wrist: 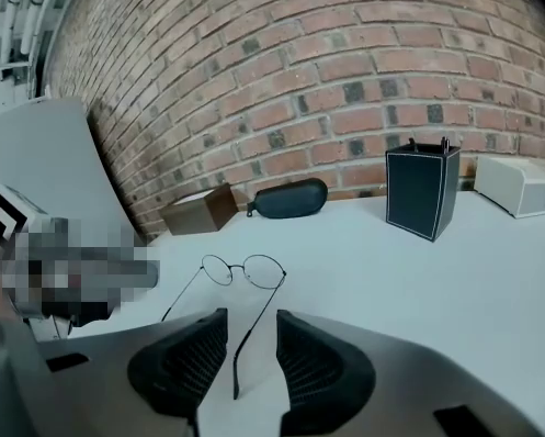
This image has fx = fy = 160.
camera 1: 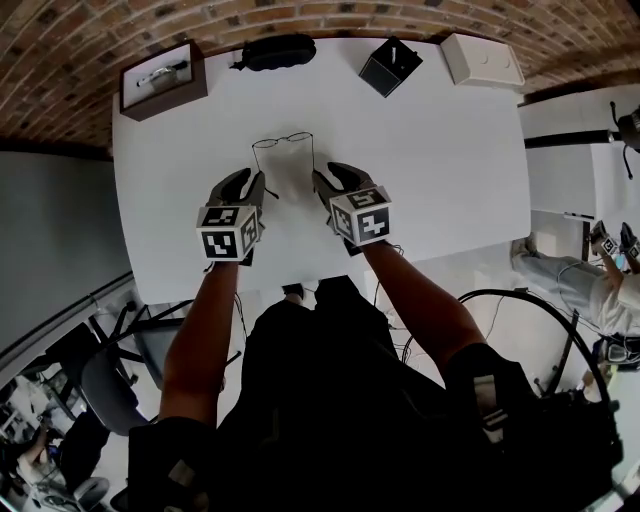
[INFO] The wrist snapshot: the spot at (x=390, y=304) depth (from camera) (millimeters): 144
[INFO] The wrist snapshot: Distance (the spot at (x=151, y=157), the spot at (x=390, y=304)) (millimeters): 751
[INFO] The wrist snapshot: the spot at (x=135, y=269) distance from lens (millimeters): 121
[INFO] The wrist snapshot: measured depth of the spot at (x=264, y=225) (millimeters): 373
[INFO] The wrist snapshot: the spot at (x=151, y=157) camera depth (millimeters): 509
